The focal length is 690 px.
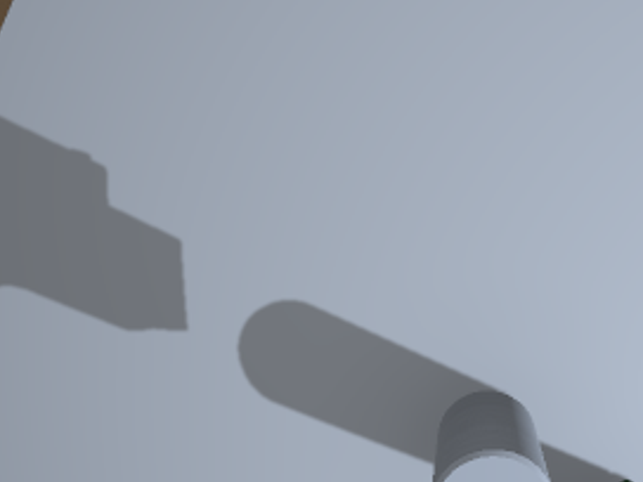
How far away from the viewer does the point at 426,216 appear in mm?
192

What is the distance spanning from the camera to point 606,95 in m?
0.18

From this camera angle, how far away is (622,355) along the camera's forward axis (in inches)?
7.20

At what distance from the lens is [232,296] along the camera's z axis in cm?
20.6

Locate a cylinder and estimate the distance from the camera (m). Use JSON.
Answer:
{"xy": [488, 466], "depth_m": 0.144}

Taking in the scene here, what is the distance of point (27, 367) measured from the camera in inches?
8.80

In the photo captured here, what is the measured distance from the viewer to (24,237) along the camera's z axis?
8.64 inches

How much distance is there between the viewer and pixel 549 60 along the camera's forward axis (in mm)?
182
